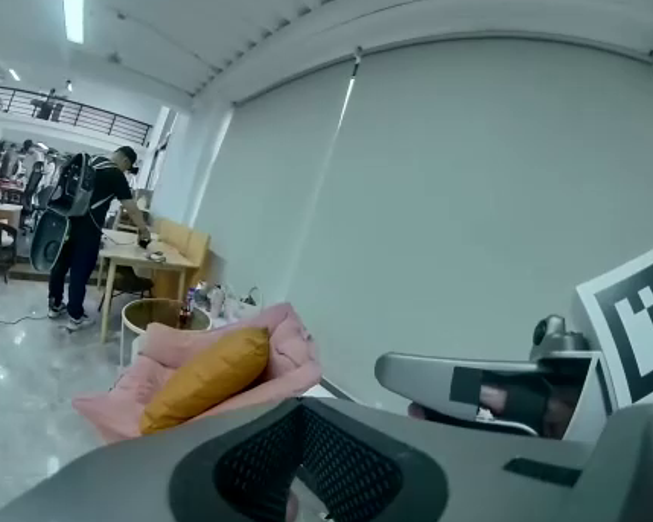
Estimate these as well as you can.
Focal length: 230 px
Q1. Would the pillow at (207, 376) be farther from the viewpoint than the point at (256, 248)?
(A) Yes
(B) No
A1. B

Q2. Would the point at (280, 321) be farther from the viewpoint than the point at (381, 238)?
(A) No
(B) Yes
A2. A

Q3. Would the point at (323, 78) be farther from the viewpoint than the point at (101, 254)?
(A) No
(B) Yes
A3. B

